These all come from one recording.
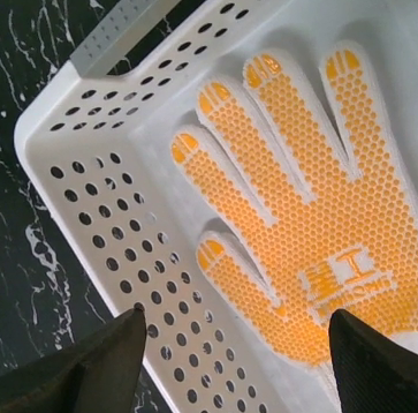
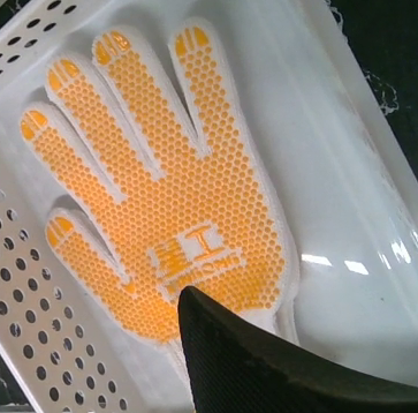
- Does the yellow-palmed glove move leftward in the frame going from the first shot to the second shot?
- yes
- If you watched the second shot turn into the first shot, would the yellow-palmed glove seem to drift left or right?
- right
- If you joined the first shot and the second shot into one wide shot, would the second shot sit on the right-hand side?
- yes
